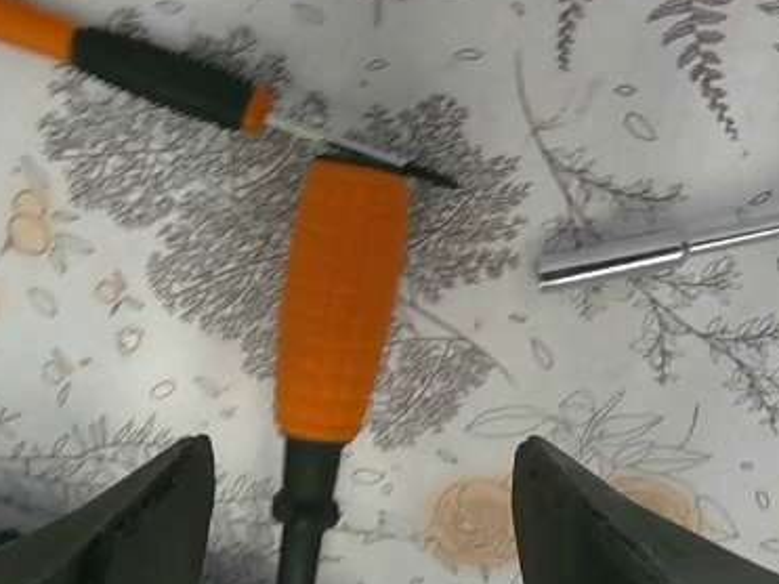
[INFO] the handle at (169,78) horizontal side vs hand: left
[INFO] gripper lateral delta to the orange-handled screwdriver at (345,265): left: 0.4 centimeters
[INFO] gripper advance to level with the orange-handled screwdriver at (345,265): 4.7 centimeters
